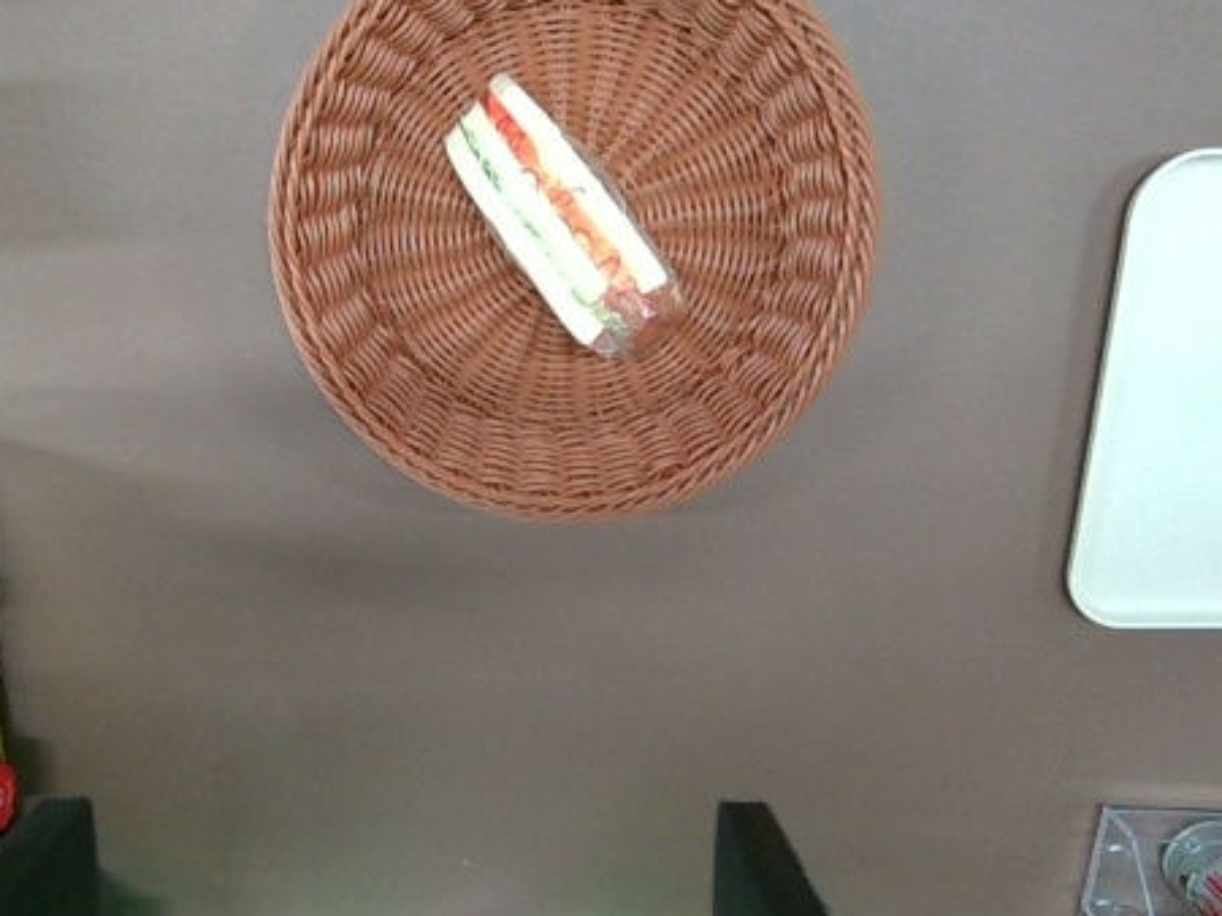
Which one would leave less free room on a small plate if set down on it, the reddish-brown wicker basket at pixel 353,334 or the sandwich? The reddish-brown wicker basket
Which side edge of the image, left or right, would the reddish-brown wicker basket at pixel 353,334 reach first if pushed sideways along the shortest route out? Left
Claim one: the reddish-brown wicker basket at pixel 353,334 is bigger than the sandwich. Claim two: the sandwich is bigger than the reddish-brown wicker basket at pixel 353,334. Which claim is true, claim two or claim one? Claim one
